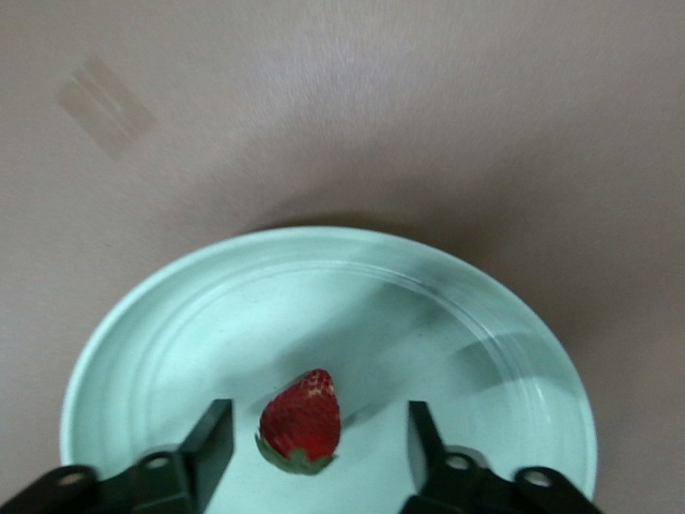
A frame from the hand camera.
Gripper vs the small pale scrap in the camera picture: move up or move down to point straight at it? Up.
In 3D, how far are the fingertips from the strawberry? ~2.1 cm.
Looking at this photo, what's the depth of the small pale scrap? ~14.3 cm.
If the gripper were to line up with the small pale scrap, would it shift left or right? Left.
